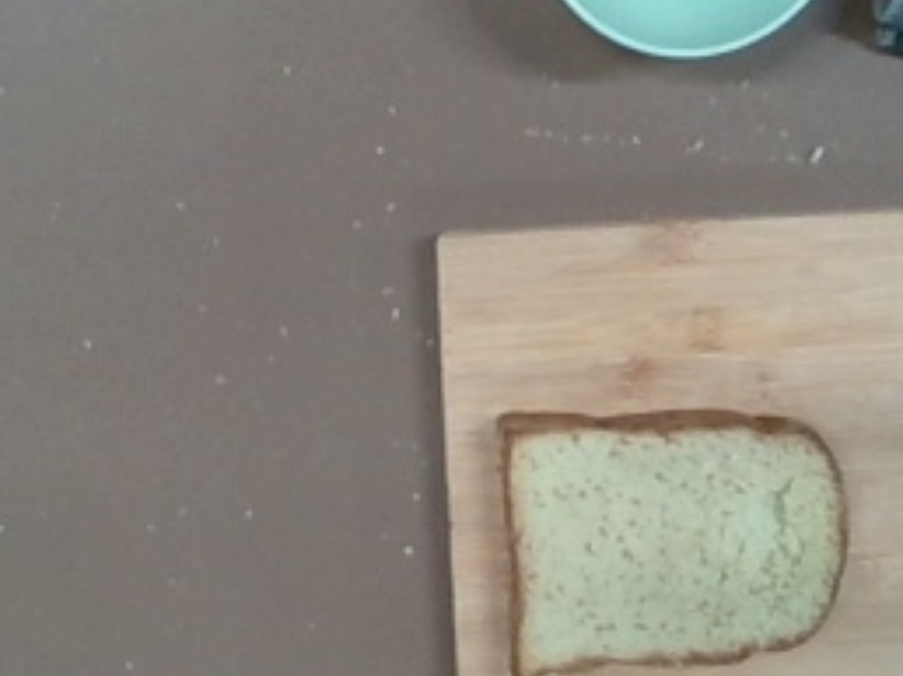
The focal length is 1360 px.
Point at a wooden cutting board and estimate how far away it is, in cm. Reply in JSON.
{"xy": [792, 316], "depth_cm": 56.0}
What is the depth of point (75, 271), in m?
0.57
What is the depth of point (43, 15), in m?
0.55
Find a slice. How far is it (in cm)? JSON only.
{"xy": [673, 537], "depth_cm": 56.0}
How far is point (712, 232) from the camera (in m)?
0.55
